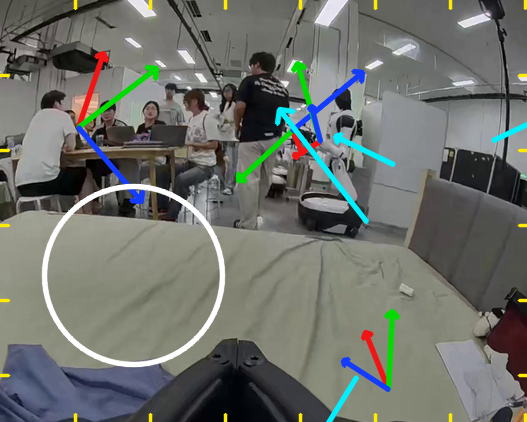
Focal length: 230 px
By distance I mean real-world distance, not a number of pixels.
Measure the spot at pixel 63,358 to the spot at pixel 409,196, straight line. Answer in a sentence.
The segment joining the spot at pixel 63,358 and the spot at pixel 409,196 has a length of 3.39 metres.
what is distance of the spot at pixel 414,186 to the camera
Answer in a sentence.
The image puts the spot at pixel 414,186 at a depth of 2.69 metres.
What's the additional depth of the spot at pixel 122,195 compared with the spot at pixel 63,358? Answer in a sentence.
The camera's distance to the spot at pixel 122,195 is greater than its distance to the spot at pixel 63,358 by 1.90 metres.
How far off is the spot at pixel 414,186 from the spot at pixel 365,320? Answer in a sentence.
From the spot at pixel 365,320 to the spot at pixel 414,186 it is 2.88 metres.
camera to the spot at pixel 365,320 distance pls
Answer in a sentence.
The spot at pixel 365,320 has a depth from the camera of 0.47 metres.
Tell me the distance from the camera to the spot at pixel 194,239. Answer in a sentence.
The camera depth at the spot at pixel 194,239 is 0.78 metres.
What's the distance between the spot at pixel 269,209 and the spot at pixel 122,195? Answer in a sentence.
A string stretched from the spot at pixel 269,209 to the spot at pixel 122,195 would measure 1.79 metres.
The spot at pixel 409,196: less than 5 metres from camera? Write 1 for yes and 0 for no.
1
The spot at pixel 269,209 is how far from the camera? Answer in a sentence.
Relative to the camera, the spot at pixel 269,209 sits at a depth of 3.06 metres.
